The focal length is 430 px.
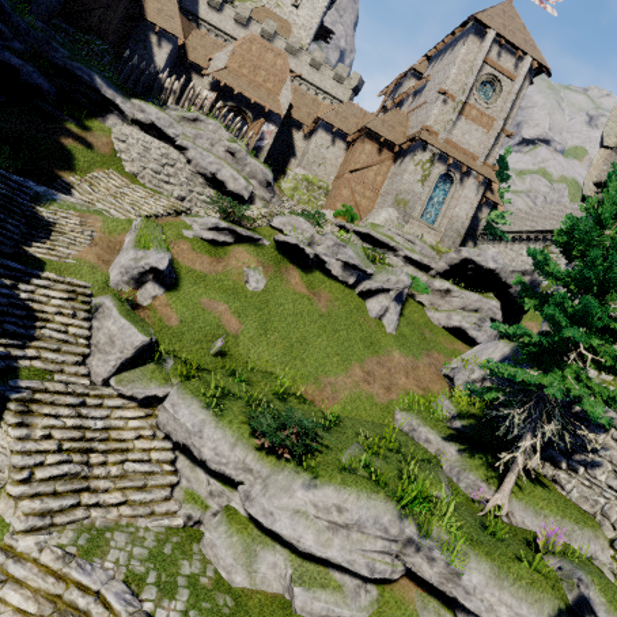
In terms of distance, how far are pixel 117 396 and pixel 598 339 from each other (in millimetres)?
14145

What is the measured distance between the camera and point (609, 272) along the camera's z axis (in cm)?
1129

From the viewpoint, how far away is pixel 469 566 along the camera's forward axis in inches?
352

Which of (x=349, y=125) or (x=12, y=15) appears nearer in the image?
(x=12, y=15)

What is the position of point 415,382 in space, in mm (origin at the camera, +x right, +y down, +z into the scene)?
(4685, 3205, 19430)

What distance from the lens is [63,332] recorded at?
504 inches

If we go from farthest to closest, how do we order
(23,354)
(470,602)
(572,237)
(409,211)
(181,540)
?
(409,211) → (572,237) → (23,354) → (181,540) → (470,602)

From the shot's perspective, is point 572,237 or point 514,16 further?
point 514,16

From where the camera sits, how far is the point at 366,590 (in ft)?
31.6

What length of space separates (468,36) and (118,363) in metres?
31.3

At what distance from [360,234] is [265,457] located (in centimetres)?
2015

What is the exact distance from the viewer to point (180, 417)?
11.7m

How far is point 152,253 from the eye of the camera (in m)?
15.4

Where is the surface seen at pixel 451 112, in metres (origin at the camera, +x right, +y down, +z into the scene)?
(9.87, -13.61, 29.39)

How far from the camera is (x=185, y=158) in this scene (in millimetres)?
24023

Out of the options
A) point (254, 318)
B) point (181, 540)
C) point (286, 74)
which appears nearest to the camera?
point (181, 540)

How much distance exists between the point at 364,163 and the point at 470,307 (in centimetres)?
1339

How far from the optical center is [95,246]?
15.7m

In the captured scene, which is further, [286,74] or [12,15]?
[286,74]

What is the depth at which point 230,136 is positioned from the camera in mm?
25095

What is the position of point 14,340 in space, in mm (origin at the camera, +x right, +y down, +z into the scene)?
(-7785, 812, 11477)

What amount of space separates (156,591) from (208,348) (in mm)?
7814

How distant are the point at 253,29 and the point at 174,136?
96.1 ft
